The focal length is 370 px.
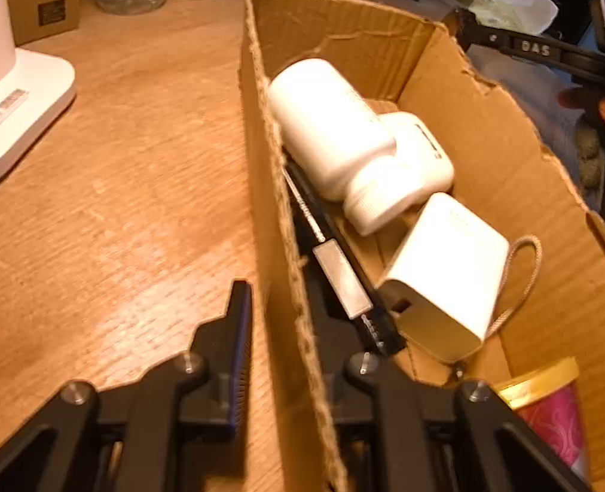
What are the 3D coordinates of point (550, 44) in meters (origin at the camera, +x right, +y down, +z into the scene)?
(0.167, -0.122, 0.172)

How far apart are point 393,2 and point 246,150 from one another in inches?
15.34

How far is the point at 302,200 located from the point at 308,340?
7.6 cm

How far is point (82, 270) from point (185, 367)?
0.227 feet

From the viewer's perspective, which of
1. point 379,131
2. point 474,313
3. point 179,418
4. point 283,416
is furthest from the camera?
point 379,131

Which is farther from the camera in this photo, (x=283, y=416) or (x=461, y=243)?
(x=461, y=243)

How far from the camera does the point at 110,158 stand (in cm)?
14.8

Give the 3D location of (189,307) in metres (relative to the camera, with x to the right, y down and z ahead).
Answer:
(-0.040, 0.023, 0.126)

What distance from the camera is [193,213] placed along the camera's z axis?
147mm

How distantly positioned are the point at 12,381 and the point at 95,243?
2.49 inches

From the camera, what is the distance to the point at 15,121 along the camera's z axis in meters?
0.125

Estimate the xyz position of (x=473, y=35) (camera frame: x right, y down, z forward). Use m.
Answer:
(0.149, -0.169, 0.246)

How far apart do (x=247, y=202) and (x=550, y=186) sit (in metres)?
0.136

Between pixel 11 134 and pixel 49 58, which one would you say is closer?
pixel 11 134

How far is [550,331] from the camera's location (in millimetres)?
129

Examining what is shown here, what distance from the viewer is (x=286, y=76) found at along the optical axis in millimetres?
150

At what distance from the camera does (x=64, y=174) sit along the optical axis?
13.5cm

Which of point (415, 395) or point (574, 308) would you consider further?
point (574, 308)

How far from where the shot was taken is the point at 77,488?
0.155ft

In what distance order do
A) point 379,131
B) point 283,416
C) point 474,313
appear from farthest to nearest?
1. point 379,131
2. point 474,313
3. point 283,416

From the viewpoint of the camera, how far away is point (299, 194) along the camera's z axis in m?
0.144

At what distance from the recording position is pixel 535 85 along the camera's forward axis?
40.6 centimetres

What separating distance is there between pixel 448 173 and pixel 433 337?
8.5 cm
